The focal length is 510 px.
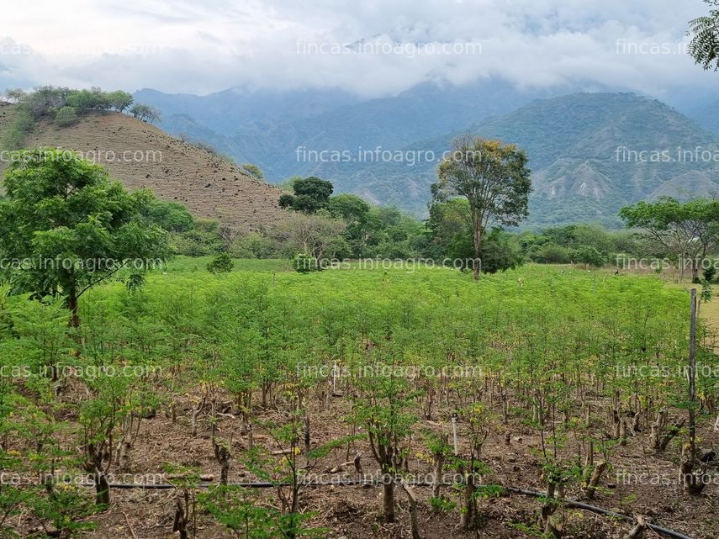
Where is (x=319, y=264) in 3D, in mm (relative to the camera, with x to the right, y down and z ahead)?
(-2917, -383, 38070)

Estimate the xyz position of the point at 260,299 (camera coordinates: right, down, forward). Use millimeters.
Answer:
(-2116, 648, 11194)

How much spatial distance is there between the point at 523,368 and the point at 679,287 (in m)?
22.1

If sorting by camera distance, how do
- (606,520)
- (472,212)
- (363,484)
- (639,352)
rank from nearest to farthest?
(606,520), (363,484), (639,352), (472,212)

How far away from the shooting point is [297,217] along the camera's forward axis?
45.3m

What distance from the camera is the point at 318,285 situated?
19.5 metres

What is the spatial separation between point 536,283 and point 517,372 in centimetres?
1445

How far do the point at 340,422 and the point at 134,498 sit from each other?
2.95m

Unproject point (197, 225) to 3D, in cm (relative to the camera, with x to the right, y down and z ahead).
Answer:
(-1746, -475, 5674)

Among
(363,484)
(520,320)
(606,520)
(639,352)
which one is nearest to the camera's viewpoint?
(606,520)

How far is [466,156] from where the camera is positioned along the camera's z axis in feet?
97.7

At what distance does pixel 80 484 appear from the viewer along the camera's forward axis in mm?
5816

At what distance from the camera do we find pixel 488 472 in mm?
4974

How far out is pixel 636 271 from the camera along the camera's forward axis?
44409 mm

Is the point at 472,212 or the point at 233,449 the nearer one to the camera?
the point at 233,449

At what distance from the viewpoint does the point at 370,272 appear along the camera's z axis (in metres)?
30.0

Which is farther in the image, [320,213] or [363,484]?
[320,213]

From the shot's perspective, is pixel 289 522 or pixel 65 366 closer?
pixel 289 522

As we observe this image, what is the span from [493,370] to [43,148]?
9.82 meters

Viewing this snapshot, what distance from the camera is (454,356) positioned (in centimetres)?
925

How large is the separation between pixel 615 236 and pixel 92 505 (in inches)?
2853

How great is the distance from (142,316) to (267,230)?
134ft

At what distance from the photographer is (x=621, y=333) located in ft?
31.7
